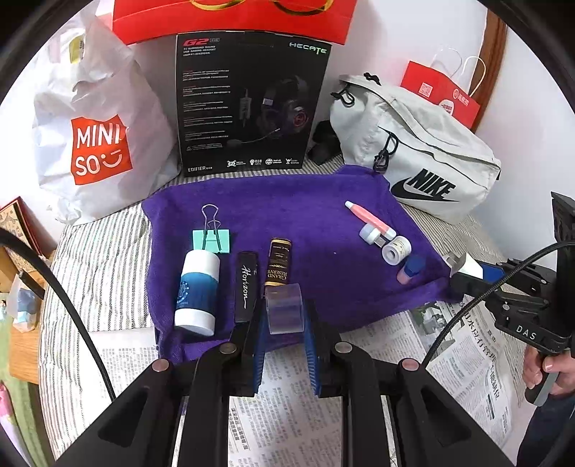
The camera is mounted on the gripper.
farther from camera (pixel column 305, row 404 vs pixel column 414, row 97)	pixel column 414, row 97
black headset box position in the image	column 252, row 104
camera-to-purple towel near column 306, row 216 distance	0.297 meters
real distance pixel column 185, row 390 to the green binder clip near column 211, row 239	0.187 meters
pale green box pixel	can't see any pale green box
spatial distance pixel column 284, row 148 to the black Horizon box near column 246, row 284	0.243 meters
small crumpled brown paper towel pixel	small crumpled brown paper towel not visible
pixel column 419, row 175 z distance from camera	0.304 meters
